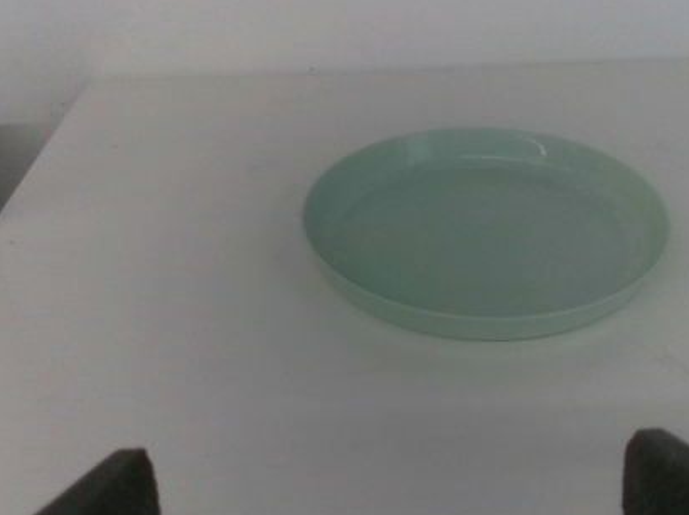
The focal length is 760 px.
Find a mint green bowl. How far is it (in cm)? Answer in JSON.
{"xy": [487, 231], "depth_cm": 41.2}
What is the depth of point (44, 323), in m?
0.363
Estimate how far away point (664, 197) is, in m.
0.442
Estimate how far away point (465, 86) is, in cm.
57.9
